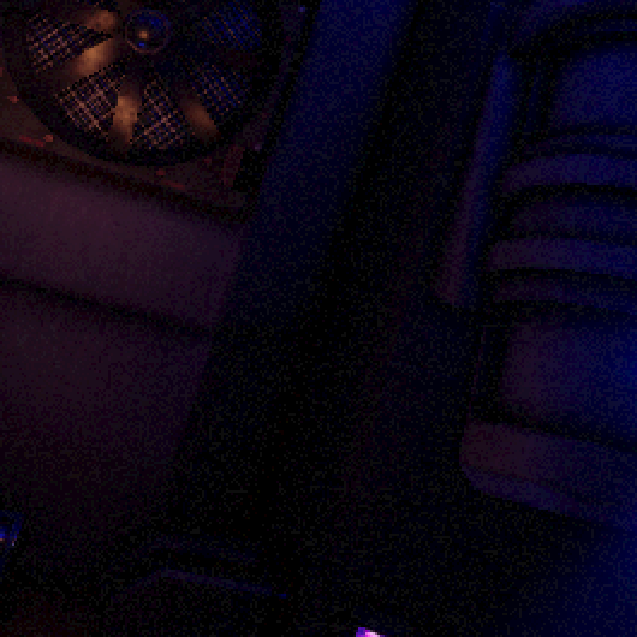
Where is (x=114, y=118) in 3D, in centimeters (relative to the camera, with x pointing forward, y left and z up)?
(1061, 281, 283)

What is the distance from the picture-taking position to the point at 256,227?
12.0 meters

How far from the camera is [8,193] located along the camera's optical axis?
11.2 meters

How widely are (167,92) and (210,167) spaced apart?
4.21 ft

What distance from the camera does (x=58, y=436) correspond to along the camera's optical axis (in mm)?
12012

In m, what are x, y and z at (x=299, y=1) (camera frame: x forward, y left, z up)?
(11.02, 0.29, 4.81)

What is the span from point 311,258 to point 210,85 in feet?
13.0

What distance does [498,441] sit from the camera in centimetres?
815

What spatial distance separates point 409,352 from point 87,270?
4914 millimetres

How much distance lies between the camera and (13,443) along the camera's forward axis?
11.9 meters

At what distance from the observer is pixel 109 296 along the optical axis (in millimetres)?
11723

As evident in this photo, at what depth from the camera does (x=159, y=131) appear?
1091cm

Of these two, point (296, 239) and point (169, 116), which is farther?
point (296, 239)

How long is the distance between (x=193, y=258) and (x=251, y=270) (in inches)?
38.6

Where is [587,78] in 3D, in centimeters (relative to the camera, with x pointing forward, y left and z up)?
(861, -322, 288)

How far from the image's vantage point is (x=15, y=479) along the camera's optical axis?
12.0m

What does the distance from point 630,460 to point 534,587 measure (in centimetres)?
403

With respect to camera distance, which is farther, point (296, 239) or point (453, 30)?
point (296, 239)

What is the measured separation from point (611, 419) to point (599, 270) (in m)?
1.49

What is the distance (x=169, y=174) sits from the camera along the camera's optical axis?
417 inches
